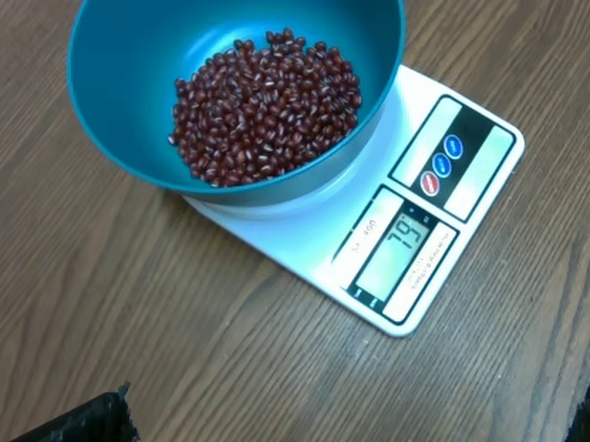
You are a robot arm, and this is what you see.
**Please state the horizontal and vertical adjustment that aligns the gripper's axis with the round teal bowl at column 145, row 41. Measure in cm. Positive means right and up.**
(-12.5, 6.7)

**How far should you strafe to line up with the display at column 404, row 239 (cm)? Use signs: + is right.**
2.7

**Does the direction the gripper faces take it within 1.8 cm of the white rectangular scale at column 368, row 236? Return a boolean.**
False

**Report the depth value at the display at column 404, row 239. Measure in cm.**
27.6

**How far forward must the end effector still travel before its fingertips draw even with the white rectangular scale (cm)?**
18.3

**Measured only along the gripper's pointing direction, how far away from the fingertips is the round teal bowl (cm)?**
22.4

